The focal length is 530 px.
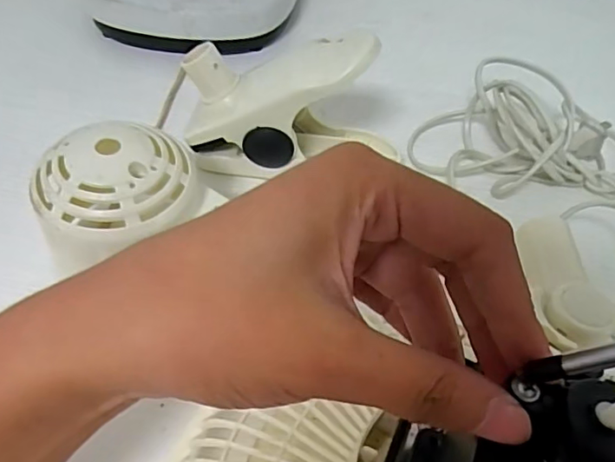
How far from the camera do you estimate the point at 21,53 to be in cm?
44.9

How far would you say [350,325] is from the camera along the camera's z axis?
126 millimetres

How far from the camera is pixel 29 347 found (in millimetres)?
122

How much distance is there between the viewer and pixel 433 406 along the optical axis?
5.11 inches

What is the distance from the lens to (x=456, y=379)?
0.131m

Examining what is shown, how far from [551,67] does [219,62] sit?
331 mm

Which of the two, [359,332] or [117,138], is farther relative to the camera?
[117,138]

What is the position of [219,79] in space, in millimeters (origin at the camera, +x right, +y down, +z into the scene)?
(-55, -95, 334)

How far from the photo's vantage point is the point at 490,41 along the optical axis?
1.663 feet

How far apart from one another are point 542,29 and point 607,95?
10.4cm

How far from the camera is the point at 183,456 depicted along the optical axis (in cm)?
22.6

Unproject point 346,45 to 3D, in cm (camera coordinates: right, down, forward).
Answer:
(2.3, -10.8, 31.1)

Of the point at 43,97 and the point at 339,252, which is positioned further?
the point at 43,97

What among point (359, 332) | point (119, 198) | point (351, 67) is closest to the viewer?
point (359, 332)

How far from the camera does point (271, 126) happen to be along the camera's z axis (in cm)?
33.1

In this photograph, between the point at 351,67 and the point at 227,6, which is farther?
the point at 227,6

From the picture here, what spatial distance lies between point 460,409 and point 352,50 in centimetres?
23.0

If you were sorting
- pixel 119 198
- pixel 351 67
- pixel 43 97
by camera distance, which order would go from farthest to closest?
pixel 43 97 > pixel 351 67 > pixel 119 198

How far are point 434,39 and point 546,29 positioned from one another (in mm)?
125

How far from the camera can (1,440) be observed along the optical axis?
0.424ft

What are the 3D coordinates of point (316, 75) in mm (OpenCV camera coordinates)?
(5, -89, 308)

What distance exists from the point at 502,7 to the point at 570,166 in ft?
0.831

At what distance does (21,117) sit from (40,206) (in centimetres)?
19.3
